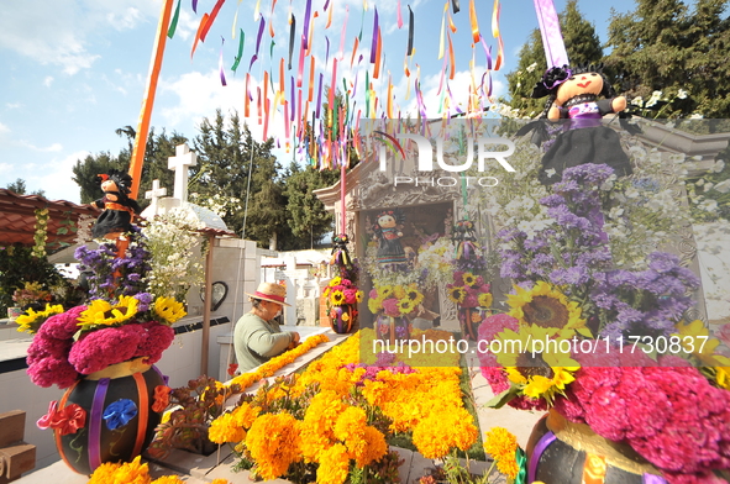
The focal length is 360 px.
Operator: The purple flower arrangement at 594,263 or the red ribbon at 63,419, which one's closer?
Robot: the purple flower arrangement
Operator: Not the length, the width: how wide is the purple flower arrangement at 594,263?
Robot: 38 cm
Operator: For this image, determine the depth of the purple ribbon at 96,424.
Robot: 118 cm
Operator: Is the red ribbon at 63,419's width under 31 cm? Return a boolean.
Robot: true
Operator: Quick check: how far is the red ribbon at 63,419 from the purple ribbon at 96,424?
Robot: 9 cm
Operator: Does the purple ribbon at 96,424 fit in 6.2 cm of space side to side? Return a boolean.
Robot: true
